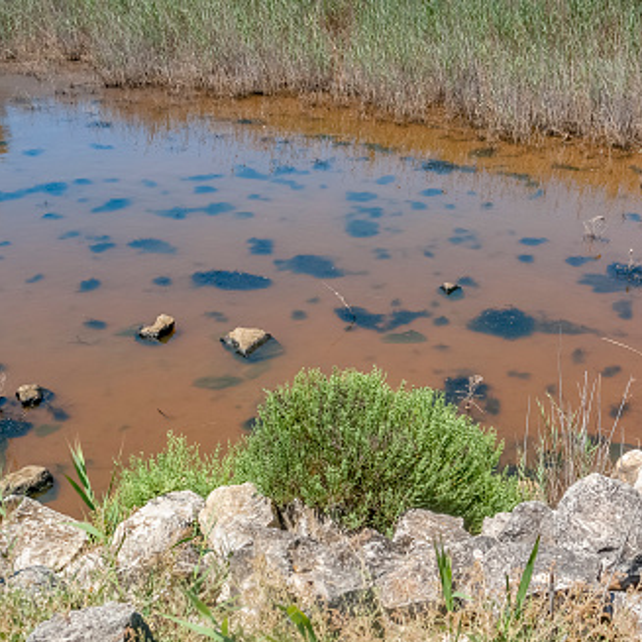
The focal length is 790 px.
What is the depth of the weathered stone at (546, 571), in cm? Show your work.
Endpoints: (481, 566), (600, 569)
Real span ≈ 36.1 cm
Span in pixels = √((600 - 481)² + (569 - 566)²) = 119 px
Distance = focal length · real span / span in pixels = 790 · 36.1 / 119 = 239.7 cm
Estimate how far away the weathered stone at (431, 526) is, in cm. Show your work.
Endpoints: (392, 542), (468, 531)
Real span ≈ 27.2 cm
Span in pixels = √((468 - 392)² + (542 - 531)²) = 77 px
Distance = focal length · real span / span in pixels = 790 · 27.2 / 77 = 279.1 cm
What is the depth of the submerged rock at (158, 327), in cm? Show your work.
Endpoints: (142, 339), (173, 316)
Real span ≈ 25.3 cm
Span in pixels = √((173 - 142)² + (339 - 316)²) = 39 px
Distance = focal length · real span / span in pixels = 790 · 25.3 / 39 = 512.5 cm
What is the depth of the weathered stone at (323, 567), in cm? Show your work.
Endpoints: (286, 580), (370, 580)
Real span ≈ 26.3 cm
Span in pixels = 370 - 286 = 84 px
Distance = focal length · real span / span in pixels = 790 · 26.3 / 84 = 247.3 cm
